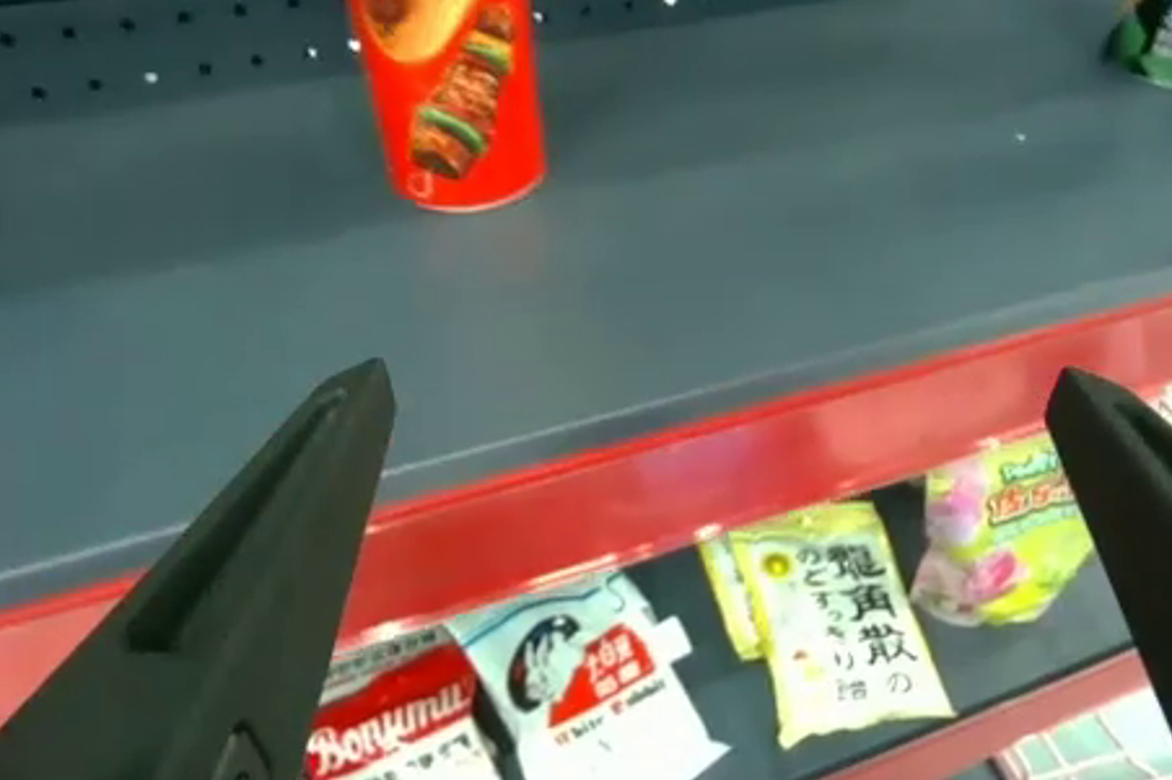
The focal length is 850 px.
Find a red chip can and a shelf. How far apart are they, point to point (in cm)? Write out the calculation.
Red chip can: at (444, 68), depth ≈ 30.5 cm
Shelf: at (820, 237), depth ≈ 33.2 cm
Gap across the image ≈ 15.0 cm
Depth gap = 33.2 - 30.5 = 2.7 cm
Total distance = √(gap across the image² + depth gap²) = √(15.0² + 2.7²) = 15.2 cm
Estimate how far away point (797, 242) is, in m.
0.329
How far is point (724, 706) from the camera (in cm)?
62.5
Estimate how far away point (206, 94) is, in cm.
42.7
